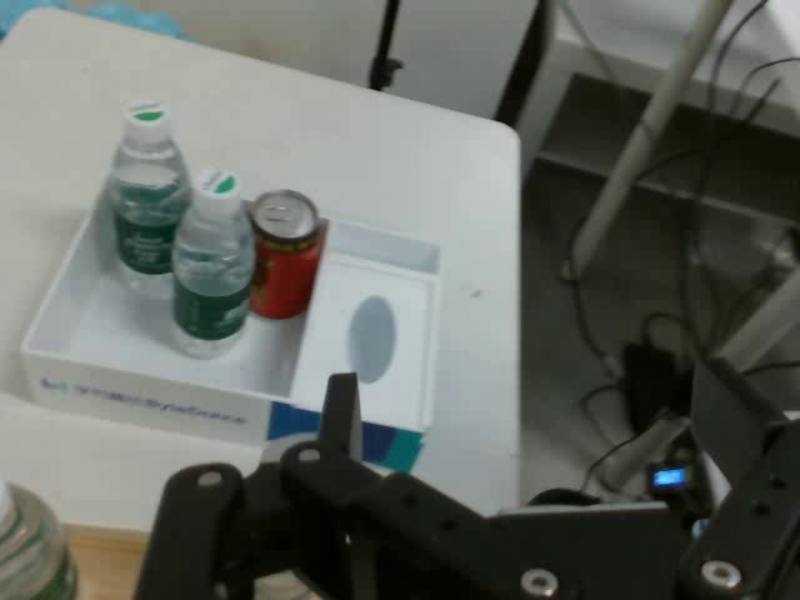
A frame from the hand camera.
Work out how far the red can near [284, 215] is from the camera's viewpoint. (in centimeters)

Roughly 60.9 centimeters.

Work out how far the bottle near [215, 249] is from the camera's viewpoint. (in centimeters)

Roughly 53.8 centimeters.

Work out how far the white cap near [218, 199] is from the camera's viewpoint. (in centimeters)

Roughly 50.8 centimeters.

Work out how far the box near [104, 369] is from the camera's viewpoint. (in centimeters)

Roughly 53.8 centimeters.

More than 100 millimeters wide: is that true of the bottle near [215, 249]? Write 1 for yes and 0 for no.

0

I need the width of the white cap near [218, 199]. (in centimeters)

Roughly 2.8 centimeters.

